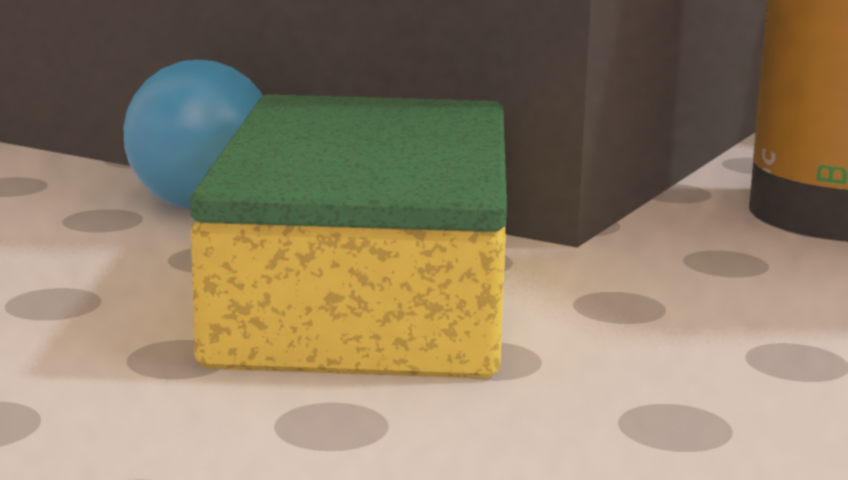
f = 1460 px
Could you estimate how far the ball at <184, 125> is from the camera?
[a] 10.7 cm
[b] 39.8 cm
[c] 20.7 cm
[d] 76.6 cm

b

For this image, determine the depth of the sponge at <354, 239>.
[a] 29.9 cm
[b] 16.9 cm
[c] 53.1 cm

a

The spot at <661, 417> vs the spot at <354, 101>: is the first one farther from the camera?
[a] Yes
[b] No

b

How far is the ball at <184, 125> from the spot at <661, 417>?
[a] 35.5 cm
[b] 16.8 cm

b

